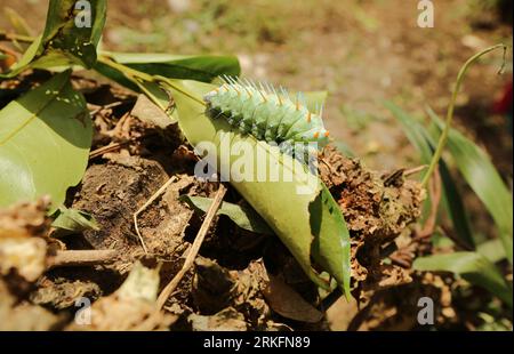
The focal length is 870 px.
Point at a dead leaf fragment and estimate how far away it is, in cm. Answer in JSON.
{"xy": [289, 303], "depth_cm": 41.7}
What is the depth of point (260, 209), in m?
0.399
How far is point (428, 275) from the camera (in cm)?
50.2
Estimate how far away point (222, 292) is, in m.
0.379
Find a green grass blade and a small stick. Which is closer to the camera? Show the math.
Green grass blade: at (443, 170), depth ≈ 56.1 cm
Small stick: at (193, 247), depth ≈ 39.1 cm
Depths: 39.1 < 56.1
Answer: small stick
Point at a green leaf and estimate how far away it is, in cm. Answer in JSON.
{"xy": [270, 196], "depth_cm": 39.6}
